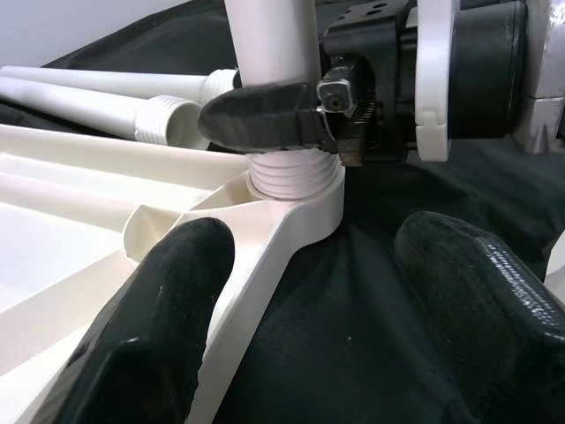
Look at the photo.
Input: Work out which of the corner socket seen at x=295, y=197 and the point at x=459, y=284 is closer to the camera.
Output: The point at x=459, y=284.
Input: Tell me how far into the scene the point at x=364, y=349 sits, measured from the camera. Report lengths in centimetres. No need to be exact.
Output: Around 14 cm.
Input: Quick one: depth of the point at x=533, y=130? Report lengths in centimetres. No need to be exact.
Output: Around 11 cm.
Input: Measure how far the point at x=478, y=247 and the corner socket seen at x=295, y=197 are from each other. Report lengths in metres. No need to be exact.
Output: Around 0.11 m.
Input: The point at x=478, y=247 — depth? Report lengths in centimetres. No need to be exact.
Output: Around 7 cm.
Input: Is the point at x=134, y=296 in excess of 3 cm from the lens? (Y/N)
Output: Y.
